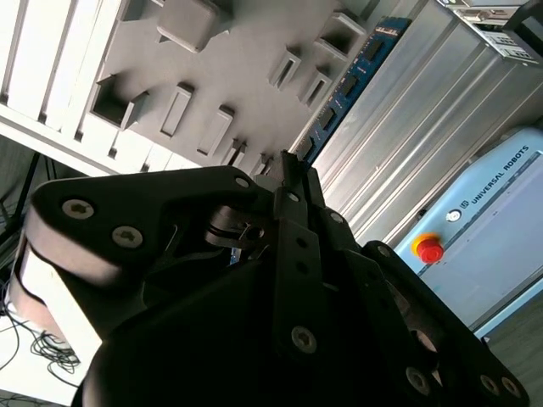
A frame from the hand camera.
So how far is the holder plate at (245, 43) from the ram at (353, 86)? Answer in a sentence.
Answer: From the holder plate at (245, 43) to the ram at (353, 86) it is 20.9 cm.
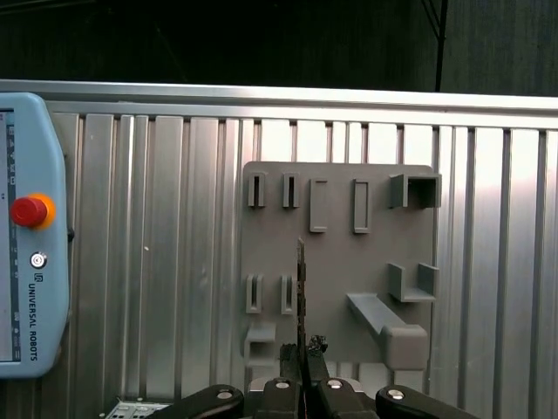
So how far is the plate at (336, 262) from the light blue teach pendant at (27, 236)? Answer in a sentence.
Answer: From the plate at (336, 262) to the light blue teach pendant at (27, 236) it is 32.0 cm.
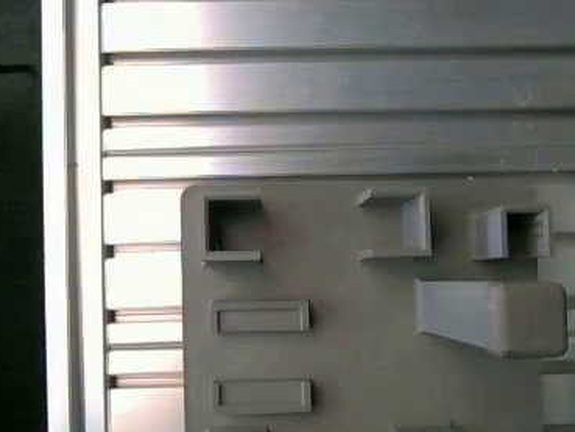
So how far is the point at (504, 14) from the holder at (365, 361)? Answer in a sentence.
Answer: From the point at (504, 14) to the holder at (365, 361) it is 23.5 cm.
